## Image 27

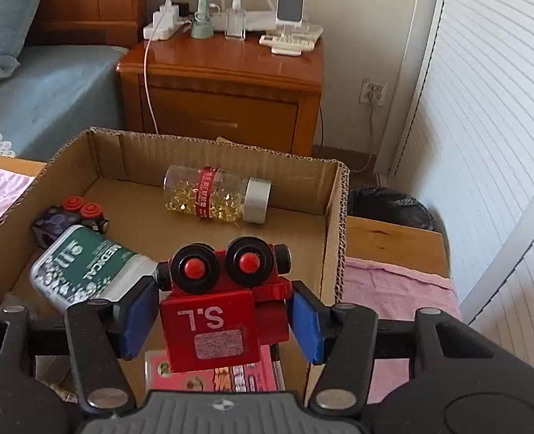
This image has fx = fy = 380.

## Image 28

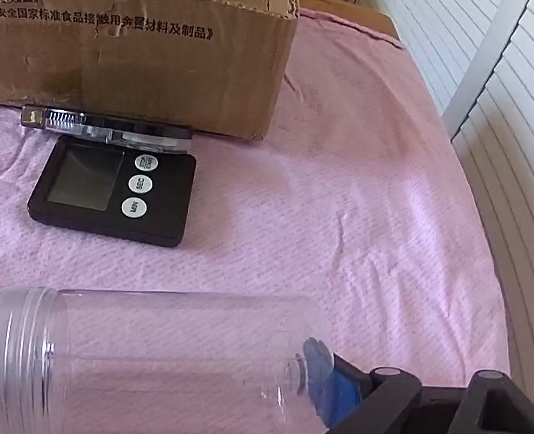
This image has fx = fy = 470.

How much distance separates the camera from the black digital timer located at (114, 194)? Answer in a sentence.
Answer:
Seen from the camera, the black digital timer located at (114, 194) lies at a depth of 19.9 cm.
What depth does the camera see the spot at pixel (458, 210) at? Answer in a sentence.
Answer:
The distance from the camera to the spot at pixel (458, 210) is 26.0 cm.
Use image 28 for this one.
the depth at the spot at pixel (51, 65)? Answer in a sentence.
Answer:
Looking through the camera, the spot at pixel (51, 65) is about 20.9 cm away.
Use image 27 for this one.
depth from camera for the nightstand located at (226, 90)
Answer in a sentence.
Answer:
The distance between the lens and the nightstand located at (226, 90) is 82.8 cm.
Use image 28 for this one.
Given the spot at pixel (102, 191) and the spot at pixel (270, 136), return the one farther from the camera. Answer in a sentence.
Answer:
Of the spot at pixel (102, 191) and the spot at pixel (270, 136), the more remote from the camera is the spot at pixel (270, 136).
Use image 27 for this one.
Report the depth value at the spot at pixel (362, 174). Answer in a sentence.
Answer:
The spot at pixel (362, 174) lies at roughly 139.1 cm from the camera.
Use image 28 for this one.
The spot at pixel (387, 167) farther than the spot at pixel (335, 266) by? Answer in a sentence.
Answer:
The depth of the spot at pixel (387, 167) exceeds that of the spot at pixel (335, 266) by 5.8 cm.
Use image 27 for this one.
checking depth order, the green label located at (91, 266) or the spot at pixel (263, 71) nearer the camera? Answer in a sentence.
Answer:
Measured from the camera, the closer of the green label located at (91, 266) and the spot at pixel (263, 71) is the green label located at (91, 266).
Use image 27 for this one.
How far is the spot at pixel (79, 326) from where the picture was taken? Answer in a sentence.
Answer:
Seen from the camera, the spot at pixel (79, 326) lies at a depth of 7.7 cm.
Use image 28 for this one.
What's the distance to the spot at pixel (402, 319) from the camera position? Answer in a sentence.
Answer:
Looking through the camera, the spot at pixel (402, 319) is about 20.4 cm away.
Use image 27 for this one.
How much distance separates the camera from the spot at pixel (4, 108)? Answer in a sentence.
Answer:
The spot at pixel (4, 108) appears at a camera distance of 66.4 cm.
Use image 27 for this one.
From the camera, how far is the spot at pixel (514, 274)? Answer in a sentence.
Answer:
The spot at pixel (514, 274) appears at a camera distance of 48.2 cm.
